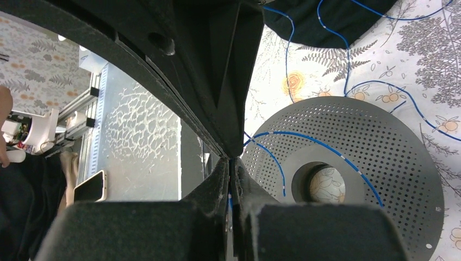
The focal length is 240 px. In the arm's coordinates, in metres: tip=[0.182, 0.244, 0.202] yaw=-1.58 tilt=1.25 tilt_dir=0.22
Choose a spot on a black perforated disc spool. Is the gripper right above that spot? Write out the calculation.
Black perforated disc spool: pixel (344, 122)
Where the gripper would land: (320, 184)
Error right in the image ~ 0.049 m
Error up in the image ~ 0.055 m
Image right, in the arm's axes = (cos(yaw), sin(yaw)) = (cos(-1.58), sin(-1.58)) = (-0.009, -1.000)
Image up, in the arm's axes = (-sin(yaw), cos(yaw)) = (1.000, -0.009)
Move = error right * image right + error up * image up = 0.049 * (-0.009, -1.000) + 0.055 * (1.000, -0.009) = (0.055, -0.049) m
New position = tip + move = (0.182, 0.244) + (0.055, -0.049) = (0.237, 0.195) m
Distance to move = sqrt(0.055**2 + (-0.049)**2) = 0.074 m
Lined up (within 0.02 m)? 0.074 >= 0.02, so no
